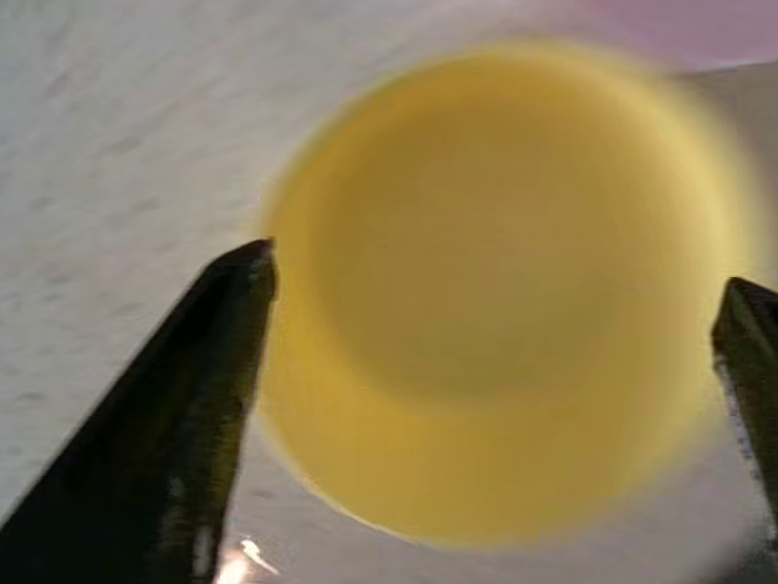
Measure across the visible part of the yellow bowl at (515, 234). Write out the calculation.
Physical span ≈ 12.7 cm
Edges: (511, 540), (519, 43)
Span in the image = √((519 - 511)² + (540 - 43)²) = 497 px
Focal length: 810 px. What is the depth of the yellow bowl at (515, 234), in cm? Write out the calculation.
Distance = focal length × physical span / span in the image = 810 × 12.7 / 497 = 20.7 cm
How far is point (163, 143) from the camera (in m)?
0.206
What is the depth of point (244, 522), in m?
0.253
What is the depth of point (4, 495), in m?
0.235
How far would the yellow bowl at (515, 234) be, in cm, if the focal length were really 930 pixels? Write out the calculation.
Distance = focal length × physical span / span in the image = 930 × 12.7 / 497 = 23.8 cm
